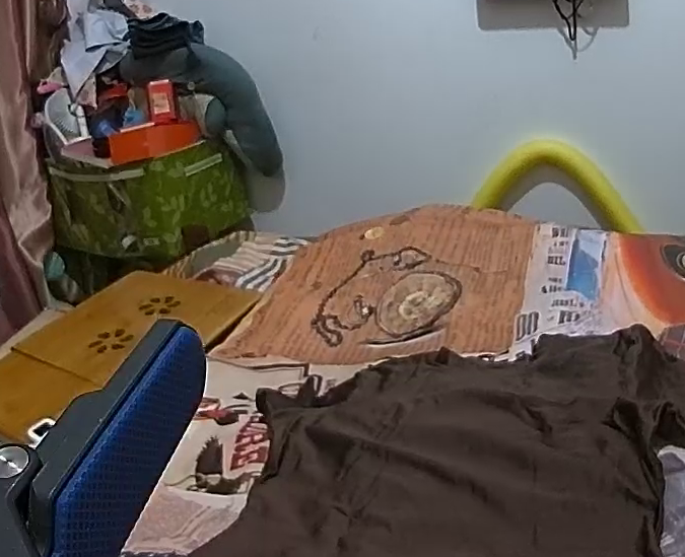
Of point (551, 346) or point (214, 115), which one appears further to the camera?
point (214, 115)

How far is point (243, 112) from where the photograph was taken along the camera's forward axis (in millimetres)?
1886

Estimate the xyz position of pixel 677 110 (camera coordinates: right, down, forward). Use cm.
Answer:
(87.0, -42.3, 142.4)

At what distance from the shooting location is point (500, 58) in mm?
1586

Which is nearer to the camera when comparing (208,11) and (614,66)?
(614,66)

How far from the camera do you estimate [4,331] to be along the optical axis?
1.746m

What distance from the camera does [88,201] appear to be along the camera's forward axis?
74.04 inches

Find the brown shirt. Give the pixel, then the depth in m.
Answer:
(474,519), 0.442 m

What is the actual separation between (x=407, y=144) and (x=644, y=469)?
1.491 m

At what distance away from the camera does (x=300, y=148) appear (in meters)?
1.987

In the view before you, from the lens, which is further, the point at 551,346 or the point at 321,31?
the point at 321,31

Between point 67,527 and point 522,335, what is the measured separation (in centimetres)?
70.7

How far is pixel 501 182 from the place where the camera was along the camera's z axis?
5.571 feet

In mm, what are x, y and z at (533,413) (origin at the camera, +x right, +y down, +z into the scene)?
(160, 121, 520)

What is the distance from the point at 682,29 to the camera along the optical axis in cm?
132.9

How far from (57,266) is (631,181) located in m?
1.808

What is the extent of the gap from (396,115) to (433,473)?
4.765 feet

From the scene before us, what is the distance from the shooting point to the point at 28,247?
187.2 cm
